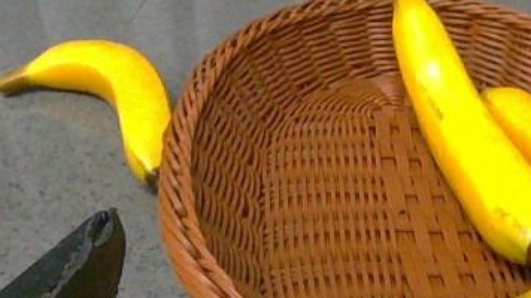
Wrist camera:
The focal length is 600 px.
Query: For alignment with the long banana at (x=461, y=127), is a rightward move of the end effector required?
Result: yes
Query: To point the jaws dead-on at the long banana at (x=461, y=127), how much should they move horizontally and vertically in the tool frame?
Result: right by 80mm / down by 109mm
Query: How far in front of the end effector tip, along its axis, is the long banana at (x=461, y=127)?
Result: 193mm
